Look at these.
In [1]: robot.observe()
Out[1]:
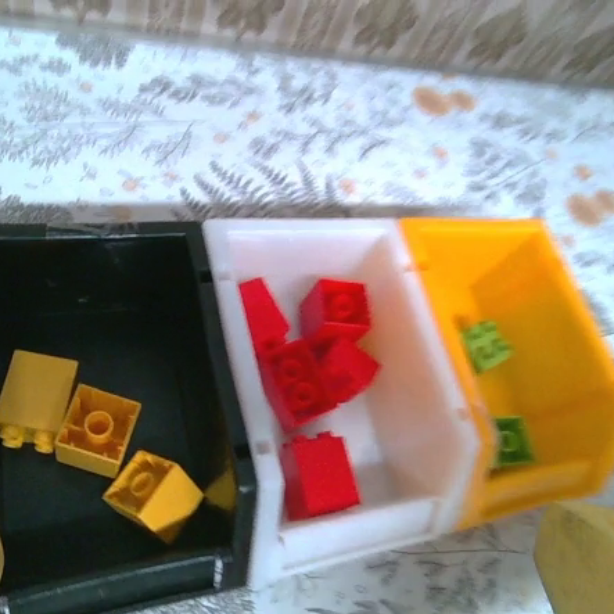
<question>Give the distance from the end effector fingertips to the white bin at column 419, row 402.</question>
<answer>22.7 centimetres</answer>
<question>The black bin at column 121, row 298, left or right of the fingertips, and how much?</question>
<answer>left: 8.4 centimetres</answer>
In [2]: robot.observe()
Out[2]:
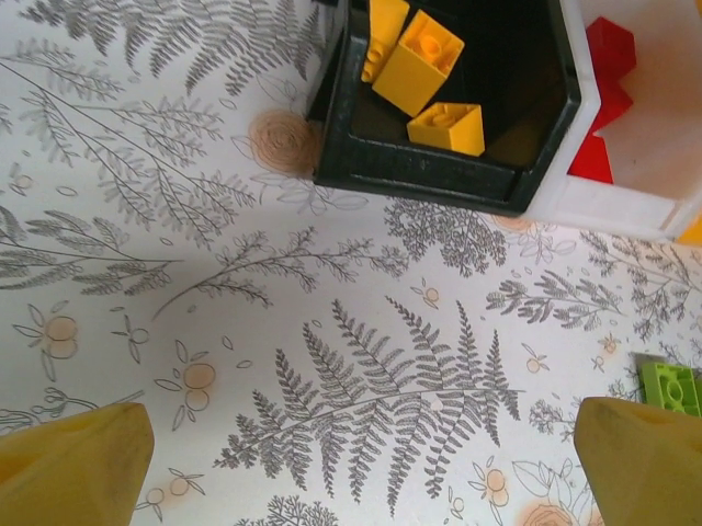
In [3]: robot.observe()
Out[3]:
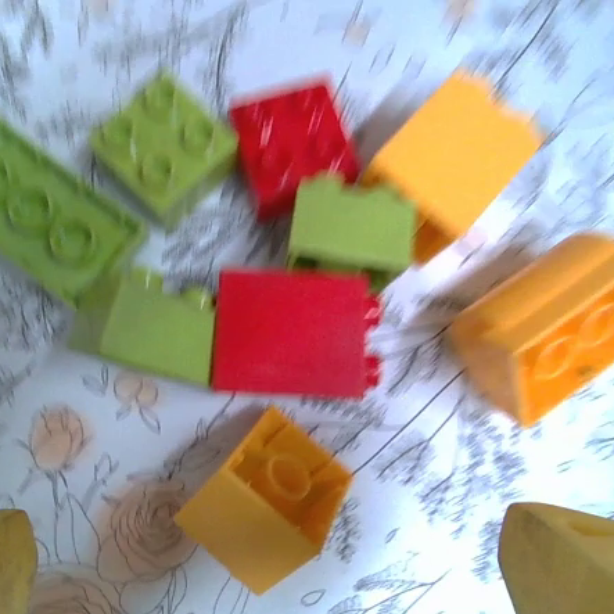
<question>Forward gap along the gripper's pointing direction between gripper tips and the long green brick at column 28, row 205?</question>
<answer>9.1 centimetres</answer>
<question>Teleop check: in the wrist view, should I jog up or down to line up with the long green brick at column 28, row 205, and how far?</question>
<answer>up: 3.6 centimetres</answer>
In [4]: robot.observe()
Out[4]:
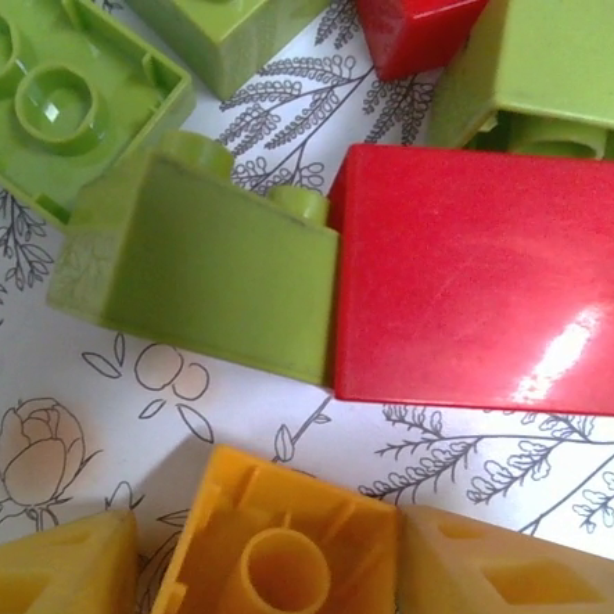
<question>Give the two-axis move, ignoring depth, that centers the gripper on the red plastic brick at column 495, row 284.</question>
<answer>right: 2.7 centimetres and up: 4.9 centimetres</answer>
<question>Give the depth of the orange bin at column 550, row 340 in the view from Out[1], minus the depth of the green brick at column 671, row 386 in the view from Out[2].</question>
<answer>9.3 centimetres</answer>
